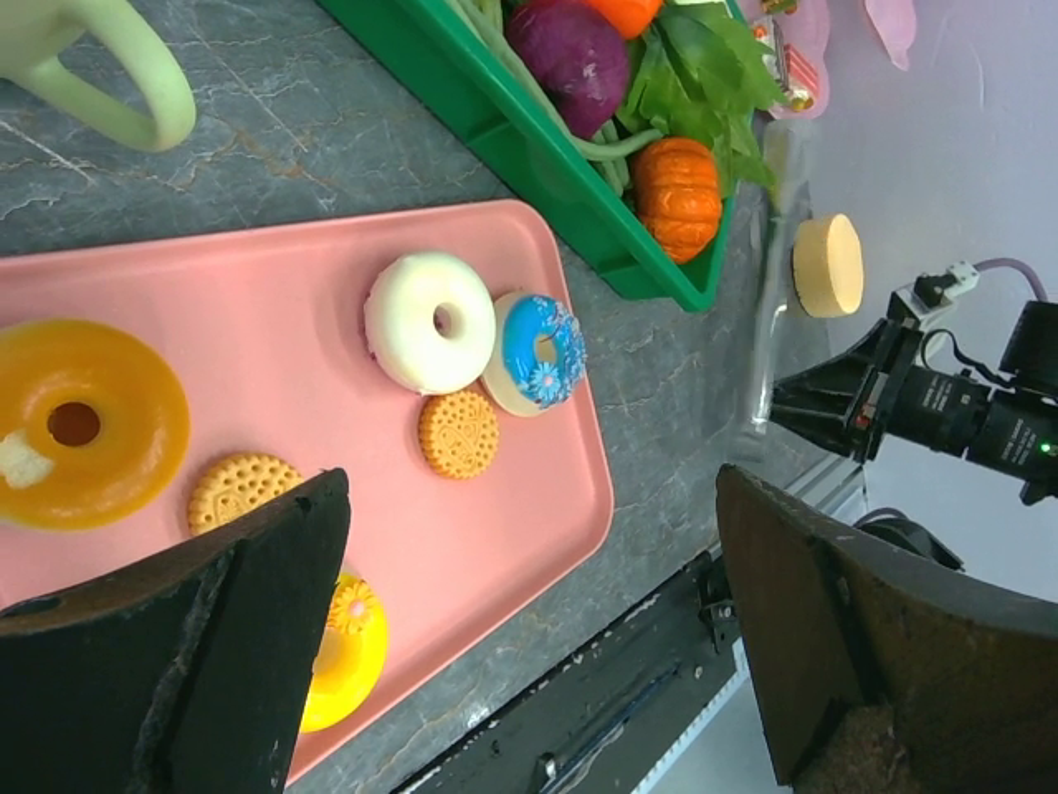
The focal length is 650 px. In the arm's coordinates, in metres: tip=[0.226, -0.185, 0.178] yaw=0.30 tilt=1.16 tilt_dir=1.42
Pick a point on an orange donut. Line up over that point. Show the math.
Orange donut: at (75, 427)
Going straight down, the gripper lands at: (255, 478)
Offset right in the picture ≈ -0.064 m
Offset up in the picture ≈ 0.017 m
Picture right, in the arm's axes = (cos(yaw), sin(yaw)) = (cos(0.30), sin(0.30)) = (0.955, 0.296)
Picture up, in the arm's axes = (-sin(yaw), cos(yaw)) = (-0.296, 0.955)
Move = offset right × picture right + offset up × picture up = -0.064 × (0.955, 0.296) + 0.017 × (-0.296, 0.955) = (-0.066, -0.003) m
Goal = tip + move = (0.226, -0.185) + (-0.066, -0.003) = (0.160, -0.188) m
Length of the move = √((-0.066)² + (-0.003)²) = 0.066 m
Lined up before the move (within 0.02 m)? 0.066 ≥ 0.02, so no
